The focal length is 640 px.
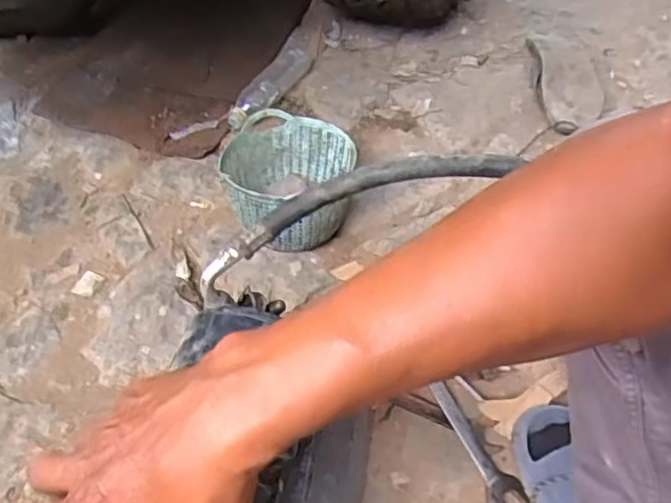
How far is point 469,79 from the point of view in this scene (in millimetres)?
1166

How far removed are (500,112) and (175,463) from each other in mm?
968

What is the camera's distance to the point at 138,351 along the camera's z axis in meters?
0.85

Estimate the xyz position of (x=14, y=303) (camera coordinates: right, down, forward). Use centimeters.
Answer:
(-45.7, 7.4, 91.4)

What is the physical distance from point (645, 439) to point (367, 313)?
0.35 meters

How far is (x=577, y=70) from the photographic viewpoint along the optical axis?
110.1 centimetres

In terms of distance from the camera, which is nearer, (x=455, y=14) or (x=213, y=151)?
(x=213, y=151)

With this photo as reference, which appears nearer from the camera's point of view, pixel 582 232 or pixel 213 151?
pixel 582 232

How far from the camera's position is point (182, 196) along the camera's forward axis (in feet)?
3.36

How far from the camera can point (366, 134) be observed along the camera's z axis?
1097 millimetres

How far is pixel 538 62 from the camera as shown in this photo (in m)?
1.09

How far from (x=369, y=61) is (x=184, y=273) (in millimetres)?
554

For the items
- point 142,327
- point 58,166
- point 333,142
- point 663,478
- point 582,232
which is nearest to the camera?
point 582,232

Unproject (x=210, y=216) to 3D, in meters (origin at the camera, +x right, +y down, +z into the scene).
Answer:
(-0.195, -0.054, 1.005)

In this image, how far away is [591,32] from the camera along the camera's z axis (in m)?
1.23

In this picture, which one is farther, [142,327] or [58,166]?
[58,166]

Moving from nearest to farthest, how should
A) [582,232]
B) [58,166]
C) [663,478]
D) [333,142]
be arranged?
1. [582,232]
2. [663,478]
3. [333,142]
4. [58,166]

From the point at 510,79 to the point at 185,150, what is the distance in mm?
584

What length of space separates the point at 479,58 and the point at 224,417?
106.1cm

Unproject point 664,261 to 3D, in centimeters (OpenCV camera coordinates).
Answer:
(12.8, 0.4, 25.0)

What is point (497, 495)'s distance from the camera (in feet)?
2.42

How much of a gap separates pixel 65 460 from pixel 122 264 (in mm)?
651

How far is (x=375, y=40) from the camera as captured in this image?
3.986 ft
